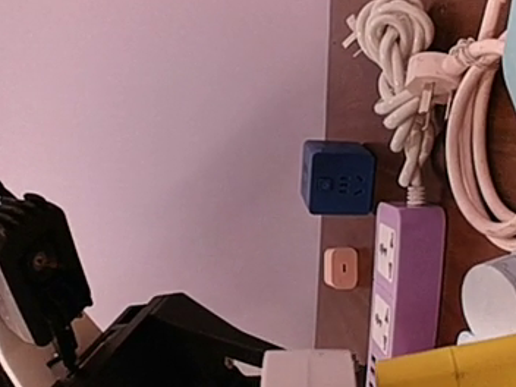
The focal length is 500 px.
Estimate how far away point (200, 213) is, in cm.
75.8
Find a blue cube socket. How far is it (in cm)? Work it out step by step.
Location: (337, 186)
Edges: (302, 177), (374, 177)
Apparent size = 374 - 302 = 72 px
Actual size: about 6.6 cm
Distance from the camera = focal length * actual size / apparent size = 500 * 6.6 / 72 = 45.8 cm
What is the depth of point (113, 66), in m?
0.708
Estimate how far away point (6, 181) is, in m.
0.710
